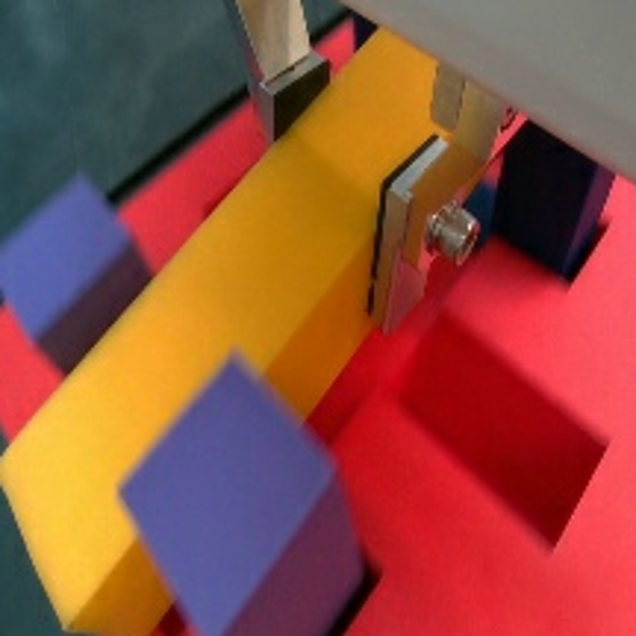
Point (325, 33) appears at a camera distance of 38.6 centimetres.
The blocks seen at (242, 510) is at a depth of 7.8 centimetres.
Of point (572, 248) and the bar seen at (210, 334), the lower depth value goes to the bar seen at (210, 334).
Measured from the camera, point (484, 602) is 11.7 centimetres away.
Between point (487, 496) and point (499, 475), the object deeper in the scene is point (499, 475).
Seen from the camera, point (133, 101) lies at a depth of 30.8 centimetres.
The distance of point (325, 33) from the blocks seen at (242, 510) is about 36.8 centimetres.
